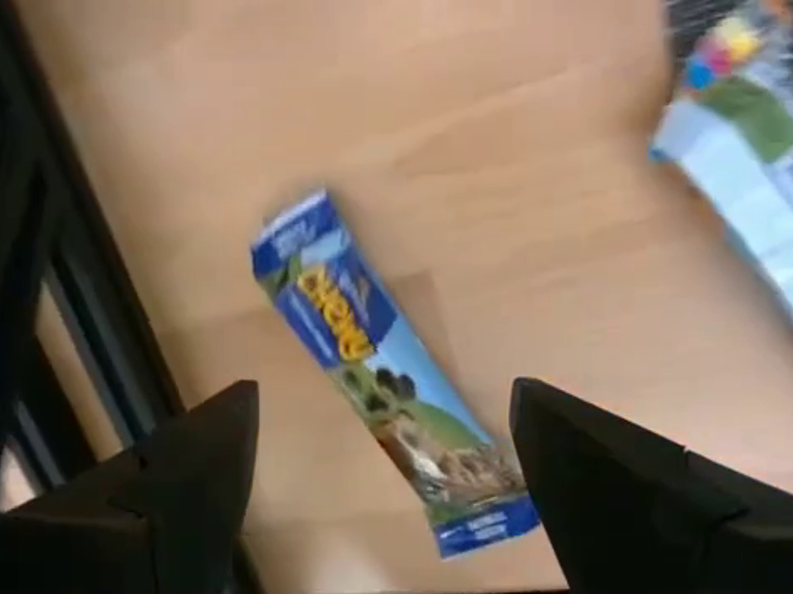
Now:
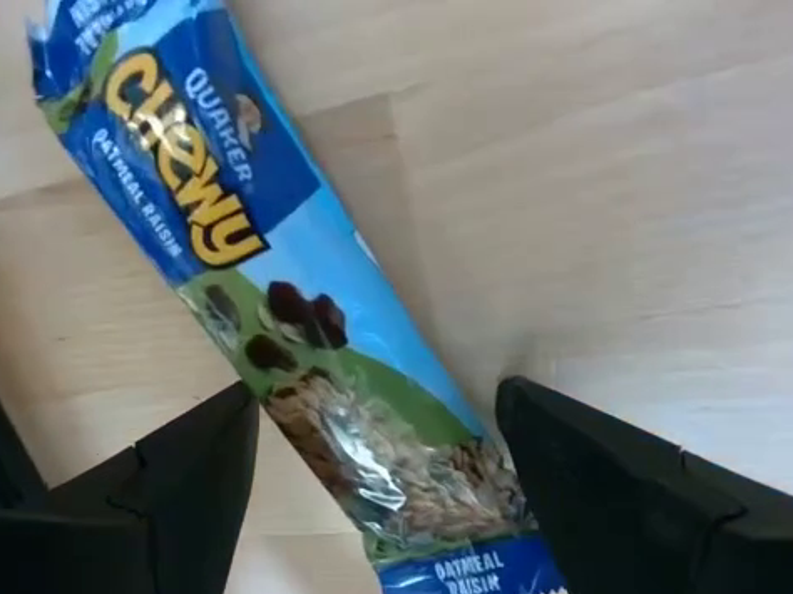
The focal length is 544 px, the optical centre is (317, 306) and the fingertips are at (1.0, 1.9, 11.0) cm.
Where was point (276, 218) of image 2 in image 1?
[380, 337]
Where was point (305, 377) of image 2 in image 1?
[394, 414]
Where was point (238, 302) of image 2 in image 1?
[360, 377]
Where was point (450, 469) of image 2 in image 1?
[473, 461]
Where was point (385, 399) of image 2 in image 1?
[437, 424]
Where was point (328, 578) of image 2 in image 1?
[399, 538]
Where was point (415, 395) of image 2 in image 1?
[453, 422]
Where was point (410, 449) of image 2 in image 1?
[450, 450]
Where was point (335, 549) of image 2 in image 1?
[402, 518]
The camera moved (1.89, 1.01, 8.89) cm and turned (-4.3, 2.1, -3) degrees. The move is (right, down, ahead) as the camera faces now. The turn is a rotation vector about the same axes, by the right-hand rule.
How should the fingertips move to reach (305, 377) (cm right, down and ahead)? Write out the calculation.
Same point in image 1: (394, 414)
Lens distortion: small
Corrected for the turn = (394, 414) rotated by (4.3, -2.1, 3) degrees = (368, 375)
Parallax in x = 368 − 305 = 63 px
Pixels from centre = 368 − 317 = 51 px
Depth = (focal length × move right − pixels from centre × move ahead) / parallax = (544 × 1.89 − 51 × 8.89) / 63 = (1028.16 − 453.39) / 63 = 574.77 / 63 = 9.1 cm
Right of the camera = (x − centre x) × depth / focal length = (305 − 317) × 9.1 / 544 = -0.2 cm
Down from the camera = (y − centre y) × depth / focal length = (377 − 306) × 9.1 / 544 = 1.2 cm
From the fingertips = (right, down, depth) − fingertips = (-0.2, 1.2, 9.1) − (1.0, 1.9, 11.0) = (-1.2, -0.7, -1.9) cm
Between the fingers? maybe
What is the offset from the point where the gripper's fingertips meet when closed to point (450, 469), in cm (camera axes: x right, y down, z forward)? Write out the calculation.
Same point in image 1: (473, 461)
Lens distortion: small
Corrected for the turn = (473, 461) rotated by (4.3, -2.1, 3) degrees = (442, 424)
Parallax in y = 424 − 469 = -45 px
Pixels from centre = 424 − 306 = 118 px
Depth = (focal length × move down − pixels from centre × move ahead) / parallax = (544 × 1.01 − 118 × 8.89) / (-45) = (549.44 − 1049.02) / (-45) = -499.58 / (-45) = 11.1 cm
Right of the camera = (x − centre x) × depth / focal length = (450 − 317) × 11.1 / 544 = 2.7 cm
Down from the camera = (y − centre y) × depth / focal length = (469 − 306) × 11.1 / 544 = 3.3 cm
From the fingertips = (right, down, depth) − fingertips = (2.7, 3.3, 11.1) − (1.0, 1.9, 11.0) = (1.7, 1.4, 0.1) cm
Between the fingers? maybe
